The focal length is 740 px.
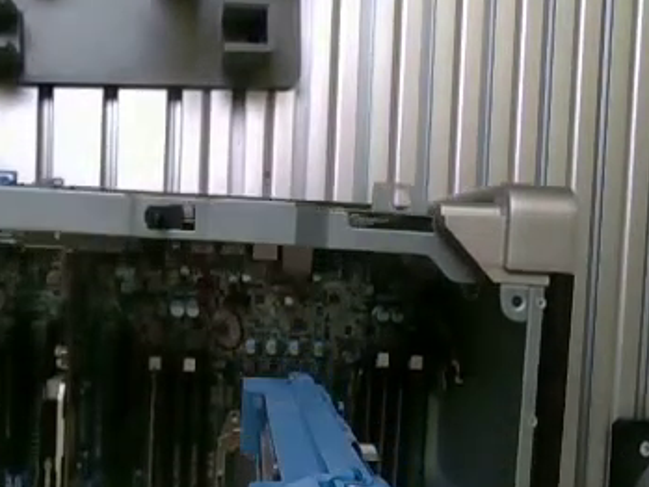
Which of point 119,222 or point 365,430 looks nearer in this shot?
point 119,222

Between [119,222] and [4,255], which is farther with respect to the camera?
[4,255]

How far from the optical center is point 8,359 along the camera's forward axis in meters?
0.410

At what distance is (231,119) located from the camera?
1.522 feet

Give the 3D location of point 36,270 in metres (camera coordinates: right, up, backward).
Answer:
(-0.168, -0.015, -0.417)

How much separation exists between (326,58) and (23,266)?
22.8cm

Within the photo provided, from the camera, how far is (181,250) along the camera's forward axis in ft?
1.405

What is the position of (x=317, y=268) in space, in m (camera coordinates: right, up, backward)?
(-0.005, -0.016, -0.447)

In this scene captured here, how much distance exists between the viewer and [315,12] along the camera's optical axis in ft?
1.587

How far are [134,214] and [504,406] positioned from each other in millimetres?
190

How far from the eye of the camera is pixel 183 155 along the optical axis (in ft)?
1.499

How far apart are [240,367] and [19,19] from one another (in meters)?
0.241

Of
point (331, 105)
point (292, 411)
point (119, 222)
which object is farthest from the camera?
point (331, 105)

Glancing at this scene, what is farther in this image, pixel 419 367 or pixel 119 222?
pixel 419 367

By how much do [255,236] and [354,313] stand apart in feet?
0.564

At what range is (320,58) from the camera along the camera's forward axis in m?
0.480

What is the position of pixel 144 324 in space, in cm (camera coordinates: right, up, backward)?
(-10.6, -4.7, -42.4)

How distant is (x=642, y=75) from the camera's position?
0.526 meters

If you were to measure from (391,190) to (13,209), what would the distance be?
10.29 inches

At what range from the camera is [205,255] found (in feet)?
1.413

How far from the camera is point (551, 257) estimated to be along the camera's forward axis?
0.315 metres

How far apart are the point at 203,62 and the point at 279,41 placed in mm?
48

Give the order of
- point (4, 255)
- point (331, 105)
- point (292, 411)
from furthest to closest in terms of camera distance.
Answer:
1. point (331, 105)
2. point (4, 255)
3. point (292, 411)
